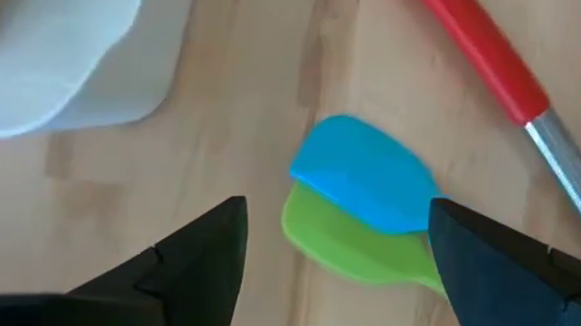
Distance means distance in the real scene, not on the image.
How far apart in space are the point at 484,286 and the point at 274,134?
4.63 inches

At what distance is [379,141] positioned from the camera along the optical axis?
17.8 cm

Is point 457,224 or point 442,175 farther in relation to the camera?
point 442,175

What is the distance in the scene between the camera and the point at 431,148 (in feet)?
0.590

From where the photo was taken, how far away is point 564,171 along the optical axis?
169 millimetres

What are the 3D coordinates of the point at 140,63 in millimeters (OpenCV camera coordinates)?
(-54, -36, 145)

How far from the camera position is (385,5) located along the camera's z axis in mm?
178

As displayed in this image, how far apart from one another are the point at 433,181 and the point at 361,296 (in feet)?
0.201

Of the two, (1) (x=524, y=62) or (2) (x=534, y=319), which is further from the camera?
(1) (x=524, y=62)

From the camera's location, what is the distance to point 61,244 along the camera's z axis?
185 millimetres

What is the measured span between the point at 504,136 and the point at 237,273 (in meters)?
0.142

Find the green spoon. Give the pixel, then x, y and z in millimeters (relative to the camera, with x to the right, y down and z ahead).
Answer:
[349, 244], at (26, 35, 176)

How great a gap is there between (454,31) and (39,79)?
182 mm

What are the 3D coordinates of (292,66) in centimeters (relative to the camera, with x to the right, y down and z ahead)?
(0.1, -4.4, 18.0)

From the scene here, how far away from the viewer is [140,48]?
13.9 cm

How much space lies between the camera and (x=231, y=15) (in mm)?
180

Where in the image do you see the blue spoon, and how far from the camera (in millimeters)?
(368, 172), 175 millimeters

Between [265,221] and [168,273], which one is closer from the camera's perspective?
[168,273]

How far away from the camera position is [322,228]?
17.6 centimetres
